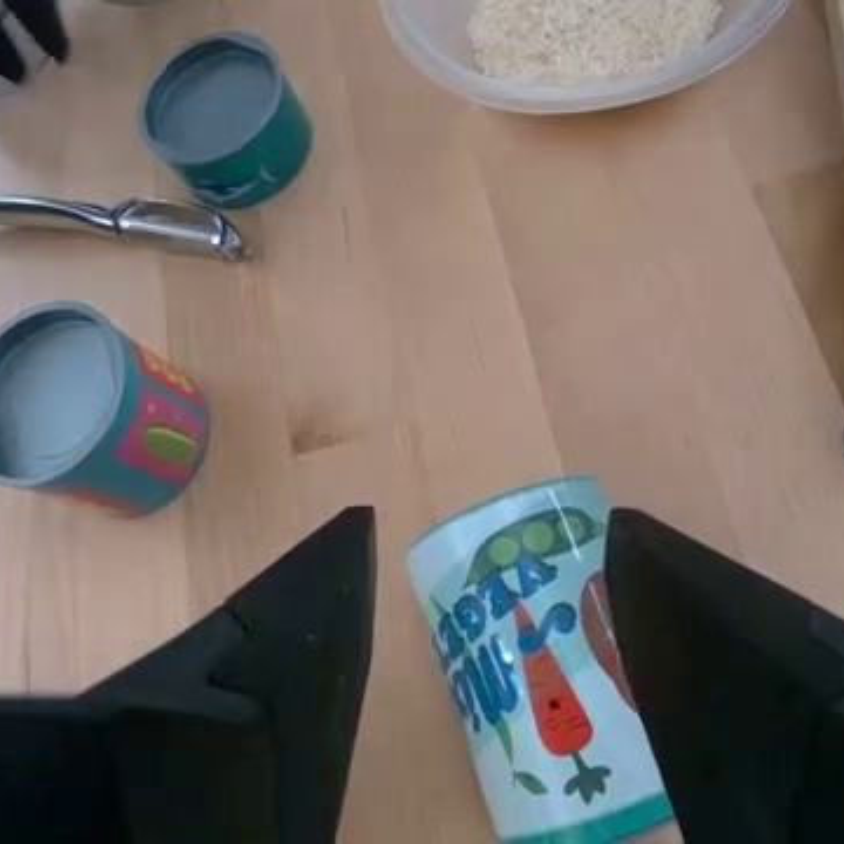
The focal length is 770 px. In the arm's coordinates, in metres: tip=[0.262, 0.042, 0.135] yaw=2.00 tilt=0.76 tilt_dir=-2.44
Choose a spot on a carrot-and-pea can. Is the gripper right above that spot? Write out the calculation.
Carrot-and-pea can: pixel (505, 566)
Where the gripper would land: (557, 618)
Error right in the image ≈ -0.013 m
Error up in the image ≈ 0.013 m
Image right, in the arm's axes = (cos(yaw), sin(yaw)) = (cos(2.00), sin(2.00)) = (-0.416, 0.909)
Image up, in the arm's axes = (-sin(yaw), cos(yaw)) = (-0.909, -0.416)
Move = error right × image right + error up × image up = -0.013 × (-0.416, 0.909) + 0.013 × (-0.909, -0.416) = (-0.006, -0.017) m
New position = tip + move = (0.262, 0.042) + (-0.006, -0.017) = (0.256, 0.025) m
Length of the move = √((-0.006)² + (-0.017)²) = 0.018 m
Lined up (within 0.02 m)? 0.018 < 0.02, so yes
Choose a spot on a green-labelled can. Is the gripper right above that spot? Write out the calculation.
Green-labelled can: pixel (223, 118)
Where the gripper would land: (557, 618)
Error right in the image ≈ -0.124 m
Error up in the image ≈ 0.203 m
Image right, in the arm's axes = (cos(yaw), sin(yaw)) = (cos(2.00), sin(2.00)) = (-0.416, 0.909)
Image up, in the arm's axes = (-sin(yaw), cos(yaw)) = (-0.909, -0.416)
Move = error right × image right + error up × image up = -0.124 × (-0.416, 0.909) + 0.203 × (-0.909, -0.416) = (-0.133, -0.197) m
New position = tip + move = (0.262, 0.042) + (-0.133, -0.197) = (0.129, -0.155) m
Length of the move = √((-0.133)² + (-0.197)²) = 0.238 m
Lined up (within 0.02 m)? 0.238 ≥ 0.02, so no
